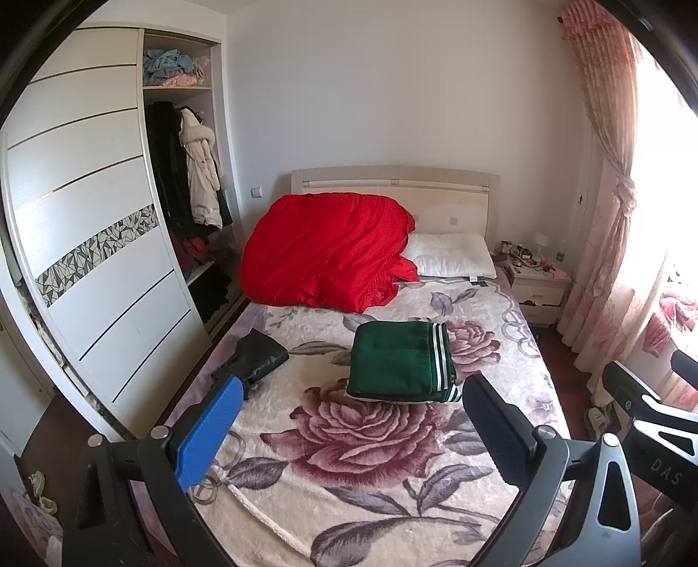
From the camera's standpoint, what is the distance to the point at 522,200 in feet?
3.53

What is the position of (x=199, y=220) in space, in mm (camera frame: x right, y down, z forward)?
(-775, -371, 1172)

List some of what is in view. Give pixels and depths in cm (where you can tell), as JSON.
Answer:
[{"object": "wardrobe", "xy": [87, 244]}, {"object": "floral blanket", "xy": [349, 441], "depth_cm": 50.0}, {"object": "bed", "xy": [514, 348], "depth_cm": 69.0}, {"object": "white pillow", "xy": [453, 259], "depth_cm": 106.6}, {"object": "heaped red quilt", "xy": [323, 248], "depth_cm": 95.6}, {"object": "crumpled dark garment", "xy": [254, 355], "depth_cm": 69.5}]

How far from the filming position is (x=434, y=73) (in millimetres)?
861

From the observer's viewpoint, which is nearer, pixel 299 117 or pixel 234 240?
pixel 299 117

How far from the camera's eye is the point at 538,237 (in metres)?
1.11

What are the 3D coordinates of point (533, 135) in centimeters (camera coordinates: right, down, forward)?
(89.5, -76.5, 88.3)

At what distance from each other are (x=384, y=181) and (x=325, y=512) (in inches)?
49.28

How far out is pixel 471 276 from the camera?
1.02 meters

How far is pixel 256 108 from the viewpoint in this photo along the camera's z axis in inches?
43.65

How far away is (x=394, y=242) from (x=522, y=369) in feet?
2.22

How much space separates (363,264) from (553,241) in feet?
3.66

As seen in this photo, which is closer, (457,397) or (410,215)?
(457,397)

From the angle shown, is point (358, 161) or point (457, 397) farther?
point (358, 161)

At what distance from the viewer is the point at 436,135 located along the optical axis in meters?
1.03

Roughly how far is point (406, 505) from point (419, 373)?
0.28 m

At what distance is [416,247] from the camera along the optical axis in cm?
111.2

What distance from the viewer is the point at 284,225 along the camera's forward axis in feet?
3.41
